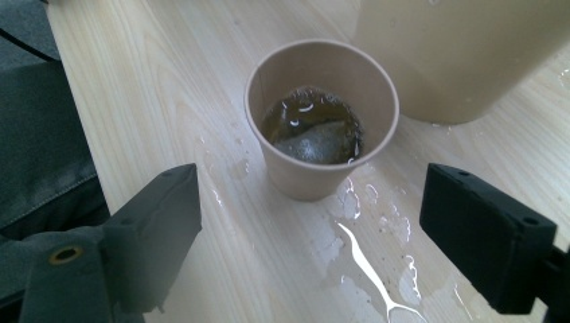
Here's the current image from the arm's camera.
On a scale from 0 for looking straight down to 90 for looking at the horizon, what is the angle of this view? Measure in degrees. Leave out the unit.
24
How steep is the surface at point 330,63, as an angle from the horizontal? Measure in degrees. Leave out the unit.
83
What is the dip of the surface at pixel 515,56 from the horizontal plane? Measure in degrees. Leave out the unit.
85
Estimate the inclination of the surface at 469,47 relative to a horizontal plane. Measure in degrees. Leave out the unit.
86
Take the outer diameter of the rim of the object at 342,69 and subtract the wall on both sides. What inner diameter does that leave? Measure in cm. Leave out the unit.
7.0
